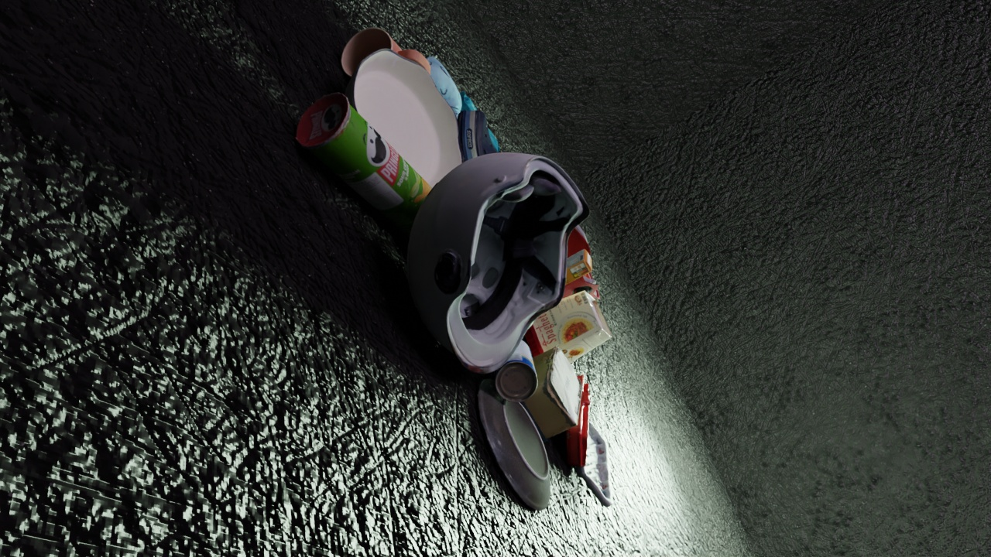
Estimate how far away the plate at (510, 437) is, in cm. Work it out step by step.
Edges: (484, 379), (547, 506)
Physical size across the line of sight ~ 18.0 cm
Size in the image = sqrt((547 - 484)**2 + (506 - 379)**2) = 142 px
Focal length ~ 710 px
Depth = focal length * physical size / size in the image = 710 * 18.0 / 142 = 90.0 cm
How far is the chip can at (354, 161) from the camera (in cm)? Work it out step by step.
Edges: (308, 107), (421, 203)
Physical size across the line of sight ~ 17.7 cm
Size in the image = sqrt((421 - 308)**2 + (203 - 107)**2) = 148 px
Depth = focal length * physical size / size in the image = 710 * 17.7 / 148 = 84.9 cm
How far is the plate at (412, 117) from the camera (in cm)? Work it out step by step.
Edges: (361, 61), (460, 163)
Physical size across the line of sight ~ 19.3 cm
Size in the image = sqrt((460 - 361)**2 + (163 - 61)**2) = 142 px
Depth = focal length * physical size / size in the image = 710 * 19.3 / 142 = 96.5 cm
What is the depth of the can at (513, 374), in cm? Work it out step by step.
Edges: (520, 340), (520, 401)
Physical size across the line of sight ~ 8.1 cm
Size in the image = 401 - 340 = 61 px
Depth = focal length * physical size / size in the image = 710 * 8.1 / 61 = 94.3 cm
